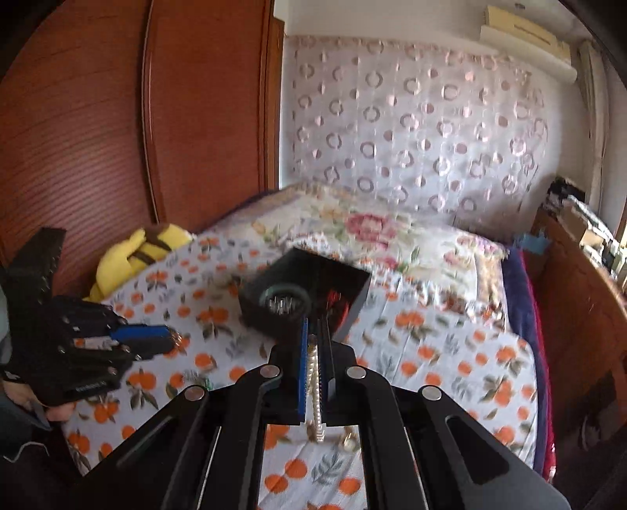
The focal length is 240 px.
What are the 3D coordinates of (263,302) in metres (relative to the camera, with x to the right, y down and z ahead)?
(-0.066, 0.051, 0.318)

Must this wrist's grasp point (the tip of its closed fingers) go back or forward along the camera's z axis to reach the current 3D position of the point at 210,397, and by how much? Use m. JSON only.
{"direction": "back", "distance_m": 0.061}

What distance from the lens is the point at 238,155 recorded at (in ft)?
3.732

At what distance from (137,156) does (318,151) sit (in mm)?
1714

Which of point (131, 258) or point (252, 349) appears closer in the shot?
point (252, 349)

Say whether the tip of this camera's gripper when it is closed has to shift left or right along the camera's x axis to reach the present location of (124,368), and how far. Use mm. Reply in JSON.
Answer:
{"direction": "left", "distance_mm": 147}

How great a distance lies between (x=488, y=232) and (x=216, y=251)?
6.921ft

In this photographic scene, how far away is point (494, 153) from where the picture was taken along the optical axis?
4.416 ft

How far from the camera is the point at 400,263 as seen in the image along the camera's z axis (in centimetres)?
92.0

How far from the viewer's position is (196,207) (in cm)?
101.1

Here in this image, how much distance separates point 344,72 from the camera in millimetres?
1573

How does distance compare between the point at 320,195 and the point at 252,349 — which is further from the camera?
the point at 320,195

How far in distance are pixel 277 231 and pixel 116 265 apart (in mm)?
680

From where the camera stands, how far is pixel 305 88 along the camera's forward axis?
1793mm

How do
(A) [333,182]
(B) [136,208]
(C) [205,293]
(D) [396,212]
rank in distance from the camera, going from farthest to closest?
(A) [333,182], (D) [396,212], (B) [136,208], (C) [205,293]

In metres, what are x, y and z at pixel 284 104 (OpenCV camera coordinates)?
(-0.272, -1.543, 1.962)

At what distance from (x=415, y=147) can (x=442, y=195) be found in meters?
0.462

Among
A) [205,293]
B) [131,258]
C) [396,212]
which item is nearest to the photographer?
[205,293]

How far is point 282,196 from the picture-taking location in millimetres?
1314

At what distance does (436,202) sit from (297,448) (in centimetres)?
208.9

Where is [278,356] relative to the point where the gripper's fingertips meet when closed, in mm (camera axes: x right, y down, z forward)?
(-14, 0, -39)

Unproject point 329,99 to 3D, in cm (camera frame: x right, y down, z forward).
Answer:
(15.3, -145.8, 176.7)

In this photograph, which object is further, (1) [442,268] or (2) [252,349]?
(1) [442,268]

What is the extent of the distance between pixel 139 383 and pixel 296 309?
23.2 centimetres

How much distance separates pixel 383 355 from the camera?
0.898ft

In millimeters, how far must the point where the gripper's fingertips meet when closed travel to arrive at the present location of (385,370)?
177

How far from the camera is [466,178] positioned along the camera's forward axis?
1587 mm
